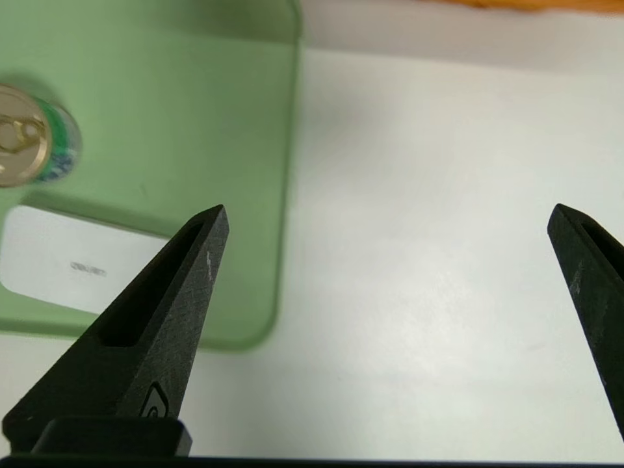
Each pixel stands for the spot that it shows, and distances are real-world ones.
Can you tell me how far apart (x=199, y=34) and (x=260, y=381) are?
26.1cm

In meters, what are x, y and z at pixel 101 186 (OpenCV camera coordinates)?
(-0.153, -0.034, 0.323)

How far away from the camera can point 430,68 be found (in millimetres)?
302

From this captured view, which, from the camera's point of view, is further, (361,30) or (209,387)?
(209,387)

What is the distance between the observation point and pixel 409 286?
1.035ft

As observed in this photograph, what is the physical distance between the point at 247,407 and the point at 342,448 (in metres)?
0.082

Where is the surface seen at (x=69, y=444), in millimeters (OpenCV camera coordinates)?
(-31, 27, 57)

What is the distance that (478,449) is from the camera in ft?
1.056

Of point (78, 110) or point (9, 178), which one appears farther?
point (78, 110)

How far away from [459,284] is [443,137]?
0.111 metres

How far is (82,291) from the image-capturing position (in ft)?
0.980

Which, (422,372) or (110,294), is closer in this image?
(110,294)

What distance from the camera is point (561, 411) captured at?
1.031ft

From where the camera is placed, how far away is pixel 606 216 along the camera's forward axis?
300 millimetres

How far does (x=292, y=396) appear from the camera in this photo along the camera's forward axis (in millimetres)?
329

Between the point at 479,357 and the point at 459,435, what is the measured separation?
66 mm

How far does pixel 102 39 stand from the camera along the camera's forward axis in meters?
0.314

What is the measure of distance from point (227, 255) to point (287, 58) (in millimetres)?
149

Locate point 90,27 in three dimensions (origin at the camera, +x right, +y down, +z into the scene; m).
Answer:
(-0.156, -0.147, 0.313)

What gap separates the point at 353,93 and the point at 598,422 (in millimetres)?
321

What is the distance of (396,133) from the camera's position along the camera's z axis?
30.7 centimetres
